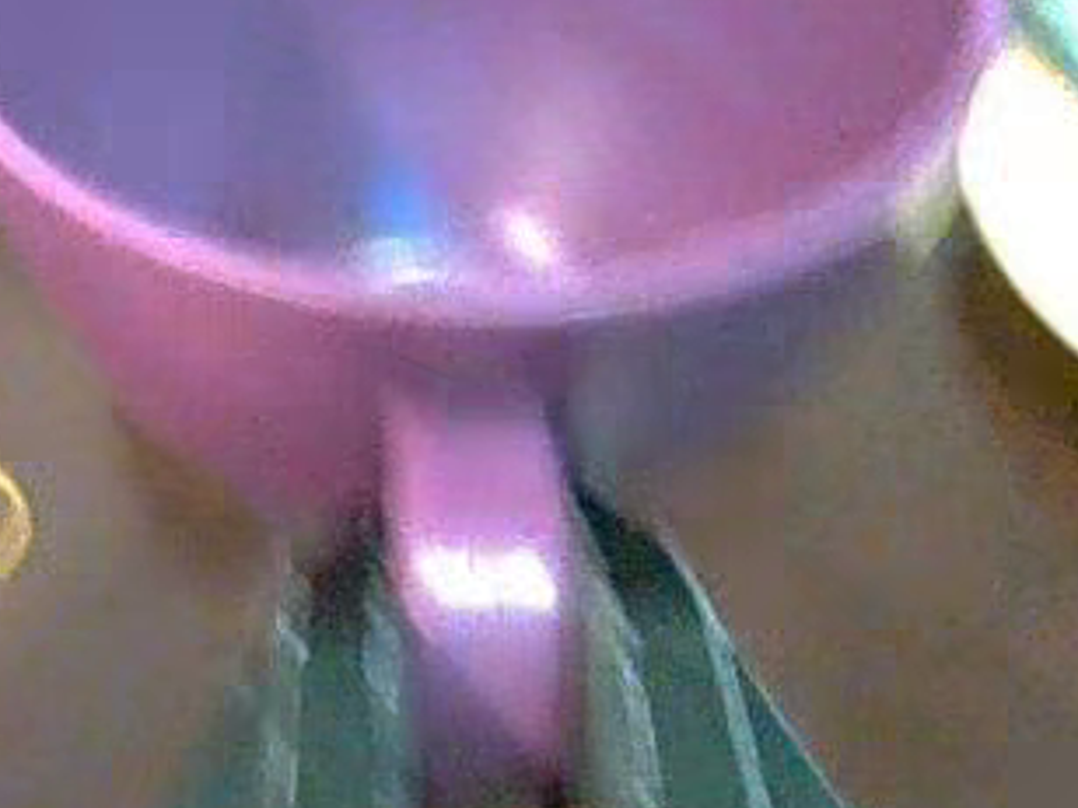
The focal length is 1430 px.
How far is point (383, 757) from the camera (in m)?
0.078
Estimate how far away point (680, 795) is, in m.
0.074
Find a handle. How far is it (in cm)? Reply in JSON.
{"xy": [481, 526], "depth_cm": 9.3}
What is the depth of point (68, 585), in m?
0.245
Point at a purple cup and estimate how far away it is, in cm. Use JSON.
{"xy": [442, 103], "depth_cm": 18.7}
